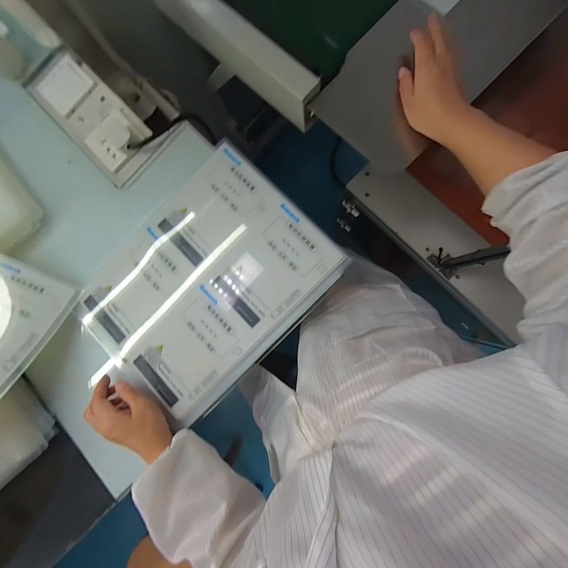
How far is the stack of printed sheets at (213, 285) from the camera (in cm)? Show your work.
Opposite edges: (279, 189), (93, 385)
Actual size ≈ 44.9 cm
Apparent size = sqrt((279 - 93)^2 + (385 - 189)^2) = 270 px
Focal length ≈ 250 px
Depth = focal length * actual size / apparent size = 250 * 44.9 / 270 = 41.6 cm
